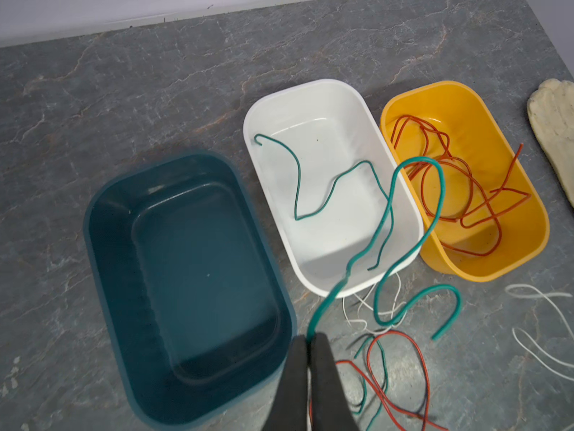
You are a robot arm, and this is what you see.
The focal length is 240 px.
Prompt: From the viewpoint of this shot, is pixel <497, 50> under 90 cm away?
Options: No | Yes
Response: Yes

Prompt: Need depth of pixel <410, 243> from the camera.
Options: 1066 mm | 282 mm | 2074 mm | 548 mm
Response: 282 mm

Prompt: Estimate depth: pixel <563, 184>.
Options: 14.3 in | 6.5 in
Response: 14.3 in

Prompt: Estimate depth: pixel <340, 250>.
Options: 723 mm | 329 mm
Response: 329 mm

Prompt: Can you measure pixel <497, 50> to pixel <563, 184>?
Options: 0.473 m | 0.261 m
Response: 0.261 m

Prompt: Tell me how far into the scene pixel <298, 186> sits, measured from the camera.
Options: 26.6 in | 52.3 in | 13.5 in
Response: 13.5 in

